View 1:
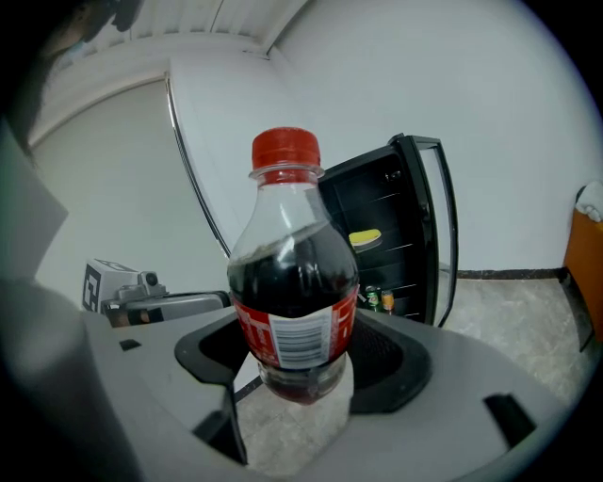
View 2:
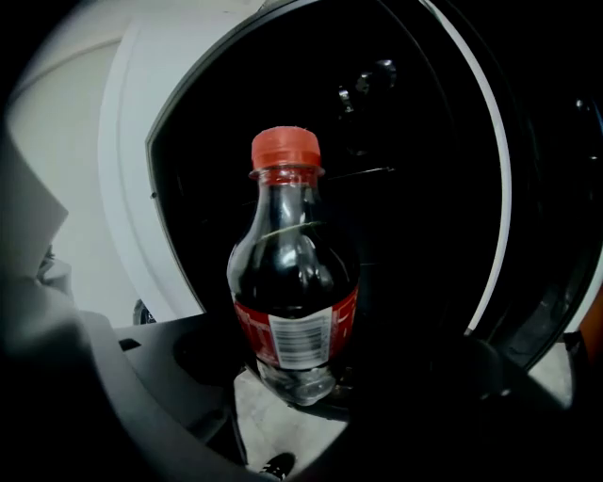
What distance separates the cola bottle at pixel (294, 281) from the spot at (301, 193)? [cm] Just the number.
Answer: 3.4
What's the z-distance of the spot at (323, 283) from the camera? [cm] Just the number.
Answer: 4.9
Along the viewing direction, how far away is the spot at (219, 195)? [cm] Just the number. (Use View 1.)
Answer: 69.5
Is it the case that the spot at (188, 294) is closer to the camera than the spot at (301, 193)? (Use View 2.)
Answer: no
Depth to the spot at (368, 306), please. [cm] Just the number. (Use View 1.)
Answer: 78.1
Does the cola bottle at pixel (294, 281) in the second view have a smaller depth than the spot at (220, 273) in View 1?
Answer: yes
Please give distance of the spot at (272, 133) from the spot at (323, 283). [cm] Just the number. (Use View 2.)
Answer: 6.0
